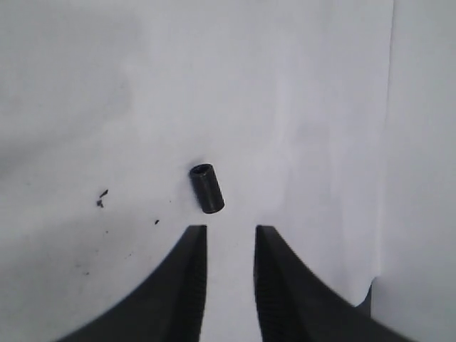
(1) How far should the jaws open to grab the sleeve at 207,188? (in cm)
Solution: Just about 1.8 cm.
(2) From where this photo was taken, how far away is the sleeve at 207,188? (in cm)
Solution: It's roughly 24.5 cm from the lens.
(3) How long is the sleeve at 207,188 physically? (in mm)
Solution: About 36 mm.
